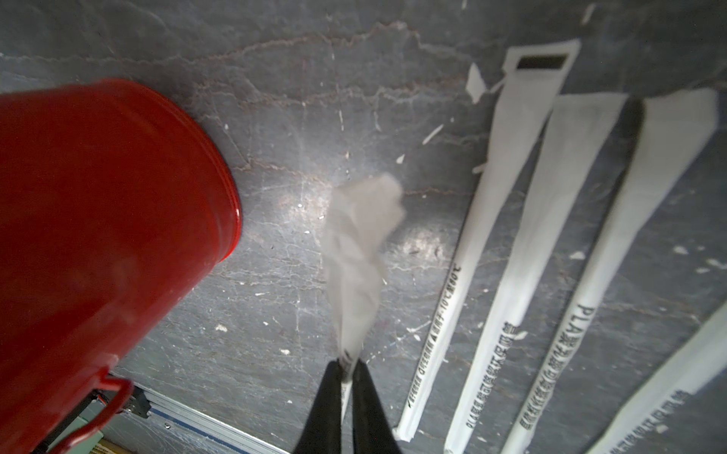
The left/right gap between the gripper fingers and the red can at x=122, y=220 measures 7.1 cm to the left.
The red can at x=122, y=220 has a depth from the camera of 7.9 cm.
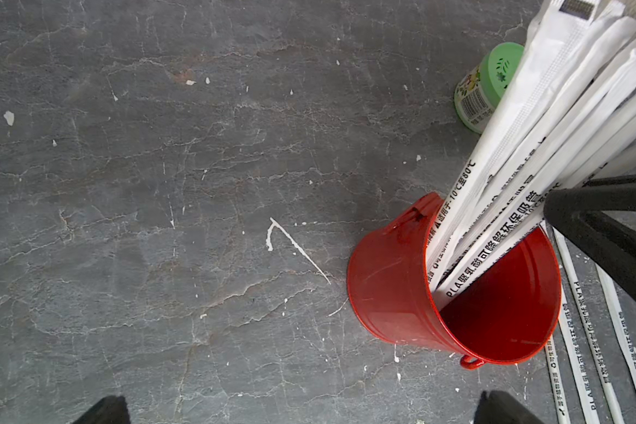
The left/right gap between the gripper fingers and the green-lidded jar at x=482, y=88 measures 16.3 cm to the right.
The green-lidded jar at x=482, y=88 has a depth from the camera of 33.7 cm.
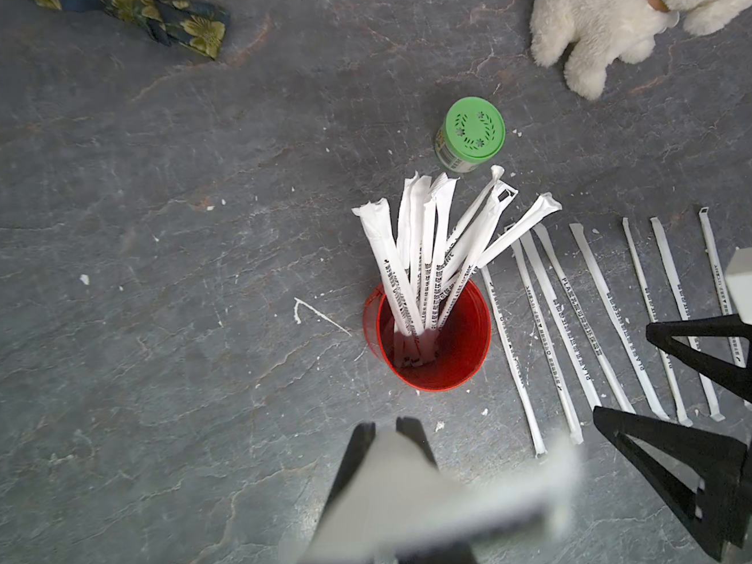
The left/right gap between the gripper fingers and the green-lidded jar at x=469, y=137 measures 8.9 cm to the right.
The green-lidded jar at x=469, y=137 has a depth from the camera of 41.4 cm.
